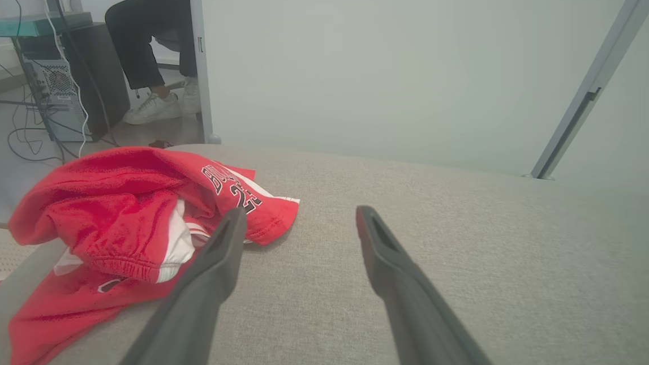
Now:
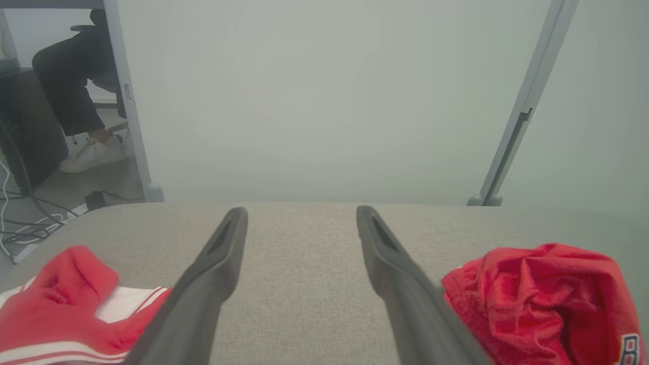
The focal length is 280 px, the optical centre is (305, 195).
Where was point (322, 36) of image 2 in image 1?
out of view
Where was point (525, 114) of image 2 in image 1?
[592, 94]
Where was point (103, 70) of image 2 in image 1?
[167, 28]
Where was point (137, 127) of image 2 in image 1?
[205, 79]
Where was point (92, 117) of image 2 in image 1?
[154, 74]
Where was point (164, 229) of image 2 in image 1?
[239, 162]
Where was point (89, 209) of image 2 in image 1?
hidden
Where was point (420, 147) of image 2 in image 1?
[475, 118]
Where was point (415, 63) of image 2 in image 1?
[482, 29]
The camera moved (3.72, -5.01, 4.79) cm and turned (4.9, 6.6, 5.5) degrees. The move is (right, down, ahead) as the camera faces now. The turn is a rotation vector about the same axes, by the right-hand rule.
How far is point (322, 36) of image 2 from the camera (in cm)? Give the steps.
Match in image 1: out of view, so can't triangulate
Estimated depth ~ 62.0 cm
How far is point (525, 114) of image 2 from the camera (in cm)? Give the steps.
Match in image 1: (592, 94)
Lens distortion: too large to triangulate
Estimated depth ~ 73.1 cm
